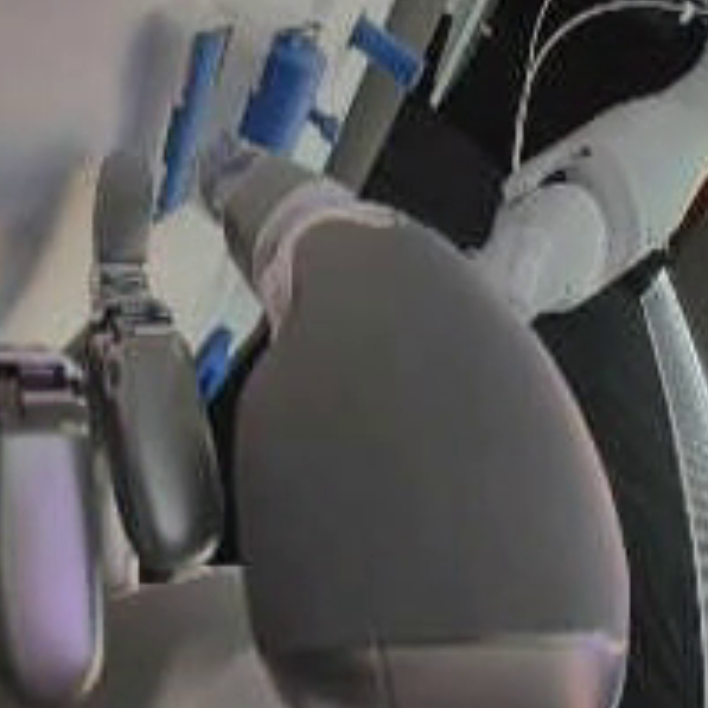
If I'm looking through this camera, how far away is the spot at pixel x=115, y=115? Report lengths in millimetres. No need to be exact.
111mm, roughly.

How far is the spot at pixel x=304, y=69 from where the picture was taken? Report lengths in millimetres. No need to be exact.
Approximately 144mm.

what depth is the spot at pixel x=560, y=240 at
Report lengths in millimetres. No need to be exact.
I'd say 387mm.

Which object, the spot at pixel x=599, y=147 or the spot at pixel x=80, y=147, has more distance to the camera?
the spot at pixel x=599, y=147

Estimate depth: the spot at pixel x=204, y=236. Report lengths in millimetres. No need to be exact.
I'd say 220mm.

